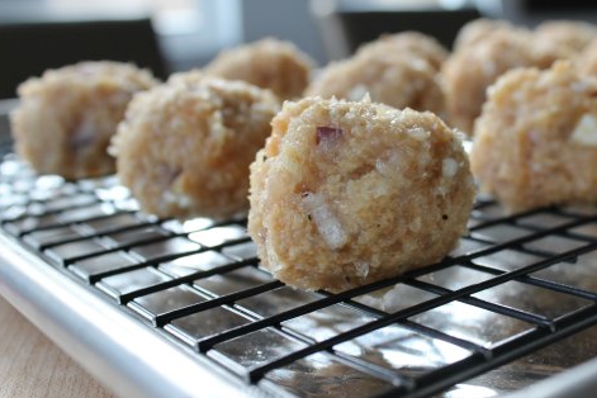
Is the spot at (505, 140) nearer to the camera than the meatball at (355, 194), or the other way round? the meatball at (355, 194)
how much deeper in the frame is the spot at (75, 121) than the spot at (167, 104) 0.046 meters
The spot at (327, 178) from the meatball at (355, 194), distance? 0.006 meters
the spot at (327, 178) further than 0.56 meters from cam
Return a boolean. false
